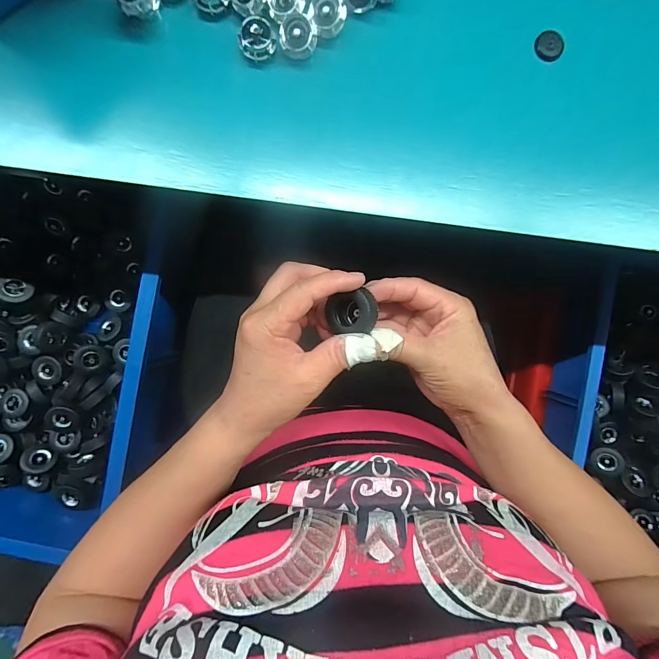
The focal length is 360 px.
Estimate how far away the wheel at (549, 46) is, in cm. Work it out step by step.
Edges: (549, 29), (549, 62)
Actual size ≈ 2.5 cm
Size in the image = 62 - 29 = 33 px
Distance = focal length · actual size / size in the image = 360 · 2.5 / 33 = 27.3 cm
